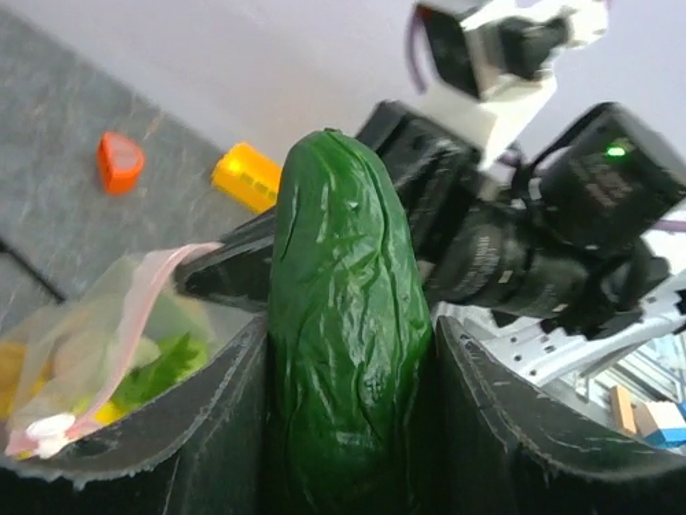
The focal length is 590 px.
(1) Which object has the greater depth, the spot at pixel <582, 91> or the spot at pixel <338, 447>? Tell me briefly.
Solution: It's the spot at pixel <582, 91>.
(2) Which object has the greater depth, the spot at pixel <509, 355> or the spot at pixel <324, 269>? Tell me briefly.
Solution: It's the spot at pixel <509, 355>.
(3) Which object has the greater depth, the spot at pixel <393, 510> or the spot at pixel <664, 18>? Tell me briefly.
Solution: It's the spot at pixel <664, 18>.
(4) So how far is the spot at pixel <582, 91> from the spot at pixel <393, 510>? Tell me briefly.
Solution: That's roughly 26.5 in.
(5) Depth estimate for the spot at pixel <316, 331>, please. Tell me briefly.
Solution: 4.6 in, roughly.
